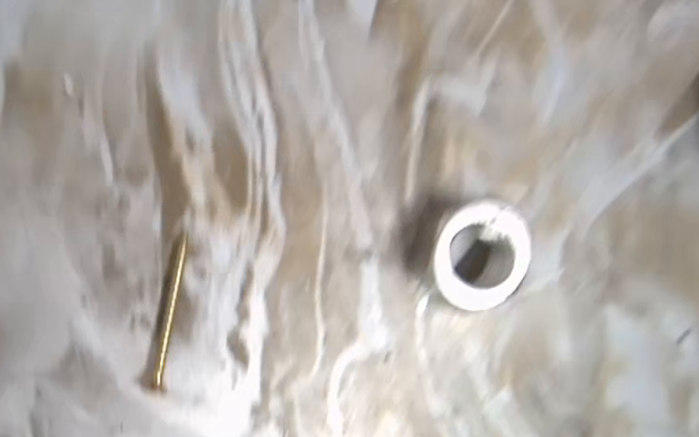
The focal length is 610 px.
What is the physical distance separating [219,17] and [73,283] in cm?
7.1

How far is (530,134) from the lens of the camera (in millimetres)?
181

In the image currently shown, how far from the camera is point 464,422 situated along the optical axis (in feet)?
0.573

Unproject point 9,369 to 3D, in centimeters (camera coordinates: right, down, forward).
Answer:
(-8.5, 3.5, 13.7)

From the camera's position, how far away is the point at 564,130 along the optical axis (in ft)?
0.603

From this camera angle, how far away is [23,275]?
5.49 inches

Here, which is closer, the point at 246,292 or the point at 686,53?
the point at 246,292

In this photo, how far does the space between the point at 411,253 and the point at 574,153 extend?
47 mm

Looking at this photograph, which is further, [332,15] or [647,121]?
[647,121]

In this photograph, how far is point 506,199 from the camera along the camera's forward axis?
0.587ft

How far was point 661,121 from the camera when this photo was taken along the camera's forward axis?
192mm

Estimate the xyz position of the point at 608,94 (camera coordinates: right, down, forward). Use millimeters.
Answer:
(61, -27, 188)

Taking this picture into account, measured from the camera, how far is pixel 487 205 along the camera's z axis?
16.4 cm

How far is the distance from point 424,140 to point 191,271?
0.067m

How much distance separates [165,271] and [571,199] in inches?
4.19

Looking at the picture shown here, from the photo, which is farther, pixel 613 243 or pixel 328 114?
pixel 613 243

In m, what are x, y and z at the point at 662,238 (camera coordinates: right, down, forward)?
(0.077, 0.007, 0.192)

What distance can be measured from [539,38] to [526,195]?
0.036 meters

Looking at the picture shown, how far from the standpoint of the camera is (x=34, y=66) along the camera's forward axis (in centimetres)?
14.2

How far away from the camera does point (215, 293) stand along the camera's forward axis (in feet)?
0.508

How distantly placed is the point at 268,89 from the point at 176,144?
2.6 cm
